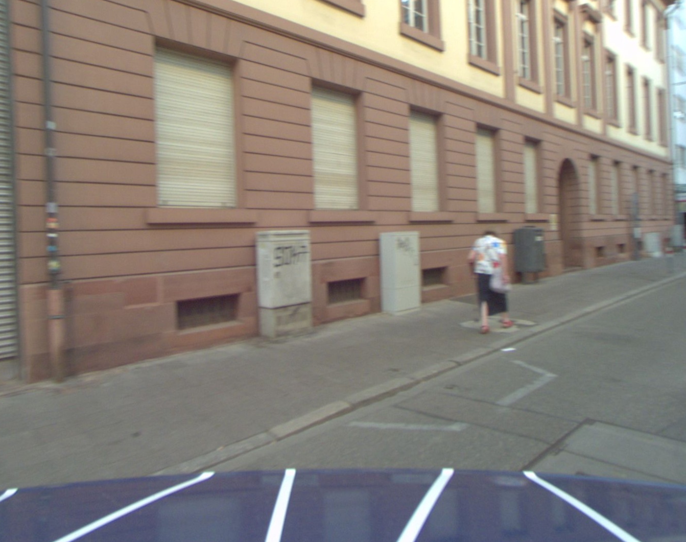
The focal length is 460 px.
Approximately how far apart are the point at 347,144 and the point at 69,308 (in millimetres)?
5410

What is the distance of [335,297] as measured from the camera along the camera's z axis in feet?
25.3

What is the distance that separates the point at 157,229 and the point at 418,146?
6.31 metres

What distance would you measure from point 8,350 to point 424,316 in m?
6.75

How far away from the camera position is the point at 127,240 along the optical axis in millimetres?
5216

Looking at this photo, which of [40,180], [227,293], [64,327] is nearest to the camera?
[40,180]

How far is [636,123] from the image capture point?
21.9m

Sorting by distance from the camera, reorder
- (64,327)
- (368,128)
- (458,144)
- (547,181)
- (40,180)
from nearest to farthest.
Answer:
(40,180) < (64,327) < (368,128) < (458,144) < (547,181)

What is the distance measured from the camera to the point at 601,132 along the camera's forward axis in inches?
715

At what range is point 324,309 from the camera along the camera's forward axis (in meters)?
7.61

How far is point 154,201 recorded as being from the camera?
18.6 ft

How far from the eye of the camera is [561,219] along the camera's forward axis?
16946 mm

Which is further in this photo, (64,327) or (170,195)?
(170,195)

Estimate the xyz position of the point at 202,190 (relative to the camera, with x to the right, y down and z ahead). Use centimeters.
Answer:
(-197, -110, 618)

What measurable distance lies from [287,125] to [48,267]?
395 centimetres

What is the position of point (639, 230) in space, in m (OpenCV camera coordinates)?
(12.05, -1.76, 20.67)

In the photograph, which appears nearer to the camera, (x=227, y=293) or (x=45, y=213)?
(x=45, y=213)

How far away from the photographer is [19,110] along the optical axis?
4.33 metres

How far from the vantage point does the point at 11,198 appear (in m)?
4.30

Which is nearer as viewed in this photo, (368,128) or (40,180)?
(40,180)

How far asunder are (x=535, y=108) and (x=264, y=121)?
33.3 feet

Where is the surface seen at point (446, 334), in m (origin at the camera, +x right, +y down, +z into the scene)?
(1.61, 1.01, 7.80)

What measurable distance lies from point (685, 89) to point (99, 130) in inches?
1384
